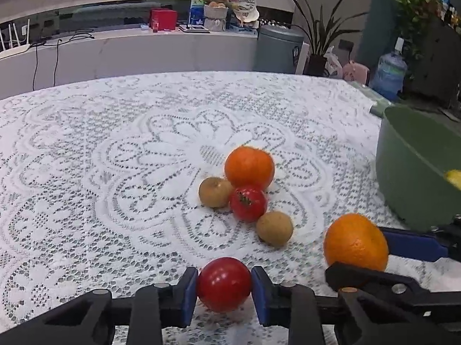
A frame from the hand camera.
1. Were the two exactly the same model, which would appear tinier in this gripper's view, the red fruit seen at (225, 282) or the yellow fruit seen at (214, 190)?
The yellow fruit.
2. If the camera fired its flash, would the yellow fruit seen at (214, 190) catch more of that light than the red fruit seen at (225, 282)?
No.
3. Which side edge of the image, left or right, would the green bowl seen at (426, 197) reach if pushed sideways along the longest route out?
Left.
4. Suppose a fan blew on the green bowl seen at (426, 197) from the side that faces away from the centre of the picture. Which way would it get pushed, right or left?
Left.
